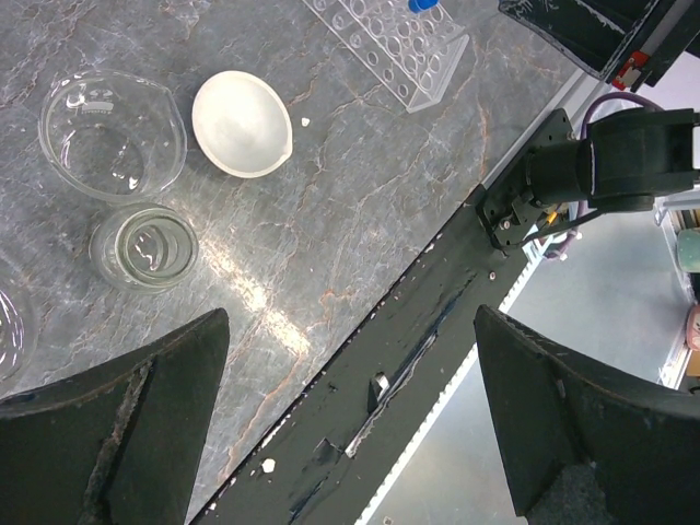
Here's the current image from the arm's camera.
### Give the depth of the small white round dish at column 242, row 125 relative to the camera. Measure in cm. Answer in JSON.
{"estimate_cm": 27.8}

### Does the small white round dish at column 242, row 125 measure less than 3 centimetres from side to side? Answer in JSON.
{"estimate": false}

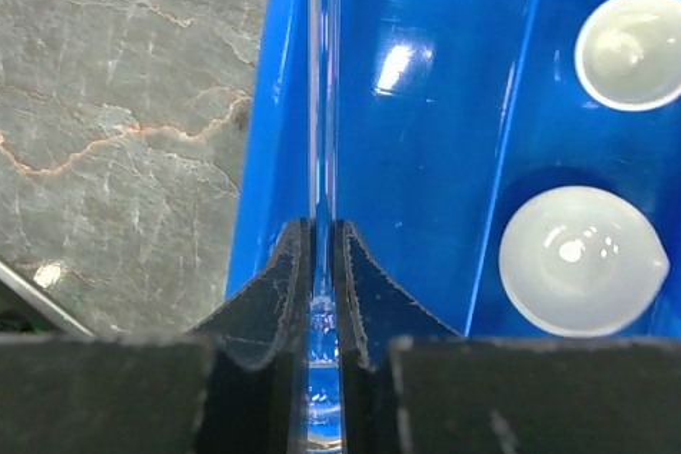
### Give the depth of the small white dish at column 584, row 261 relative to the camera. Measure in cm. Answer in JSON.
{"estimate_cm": 24.2}

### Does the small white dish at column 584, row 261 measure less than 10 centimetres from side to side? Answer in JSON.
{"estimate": true}

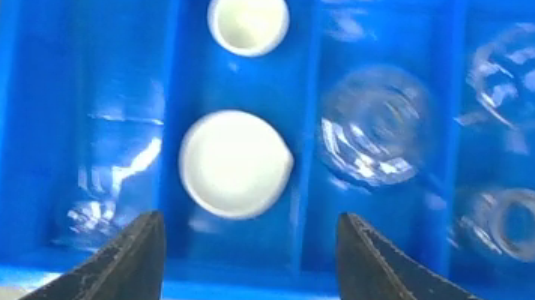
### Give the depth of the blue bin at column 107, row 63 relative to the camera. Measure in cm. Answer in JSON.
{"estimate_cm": 39.6}

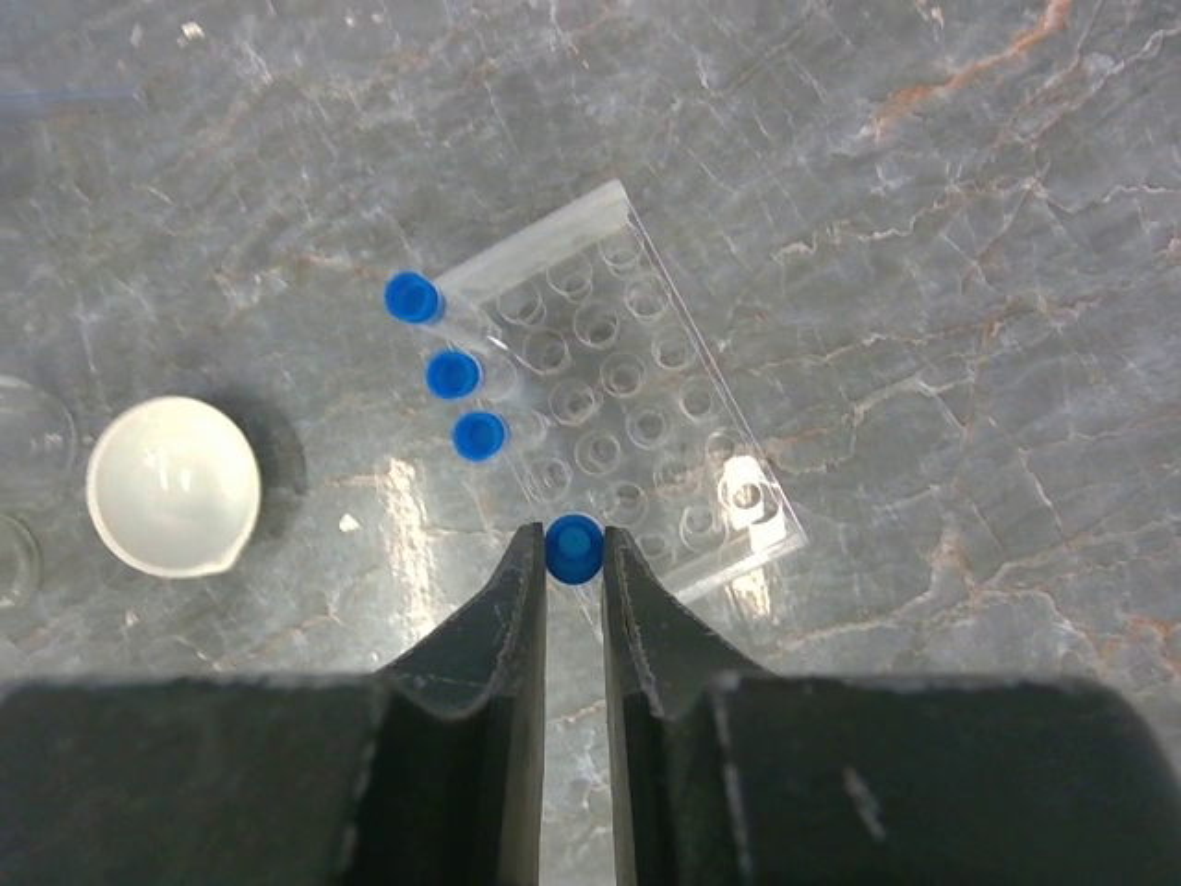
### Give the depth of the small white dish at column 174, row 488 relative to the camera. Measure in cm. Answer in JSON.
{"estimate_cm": 27.1}

